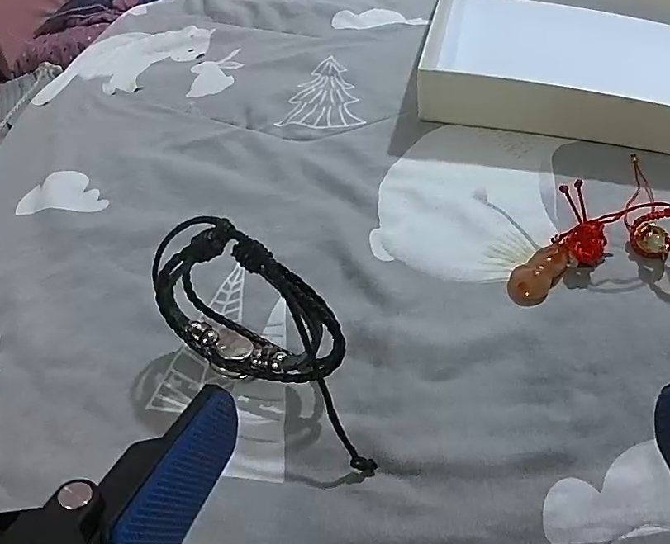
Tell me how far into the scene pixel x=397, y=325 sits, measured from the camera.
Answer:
201 mm
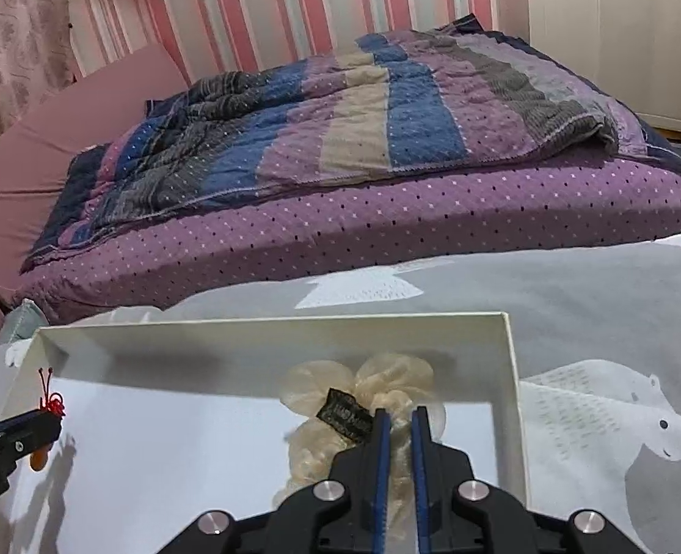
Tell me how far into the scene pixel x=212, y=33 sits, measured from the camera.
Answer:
2147 mm
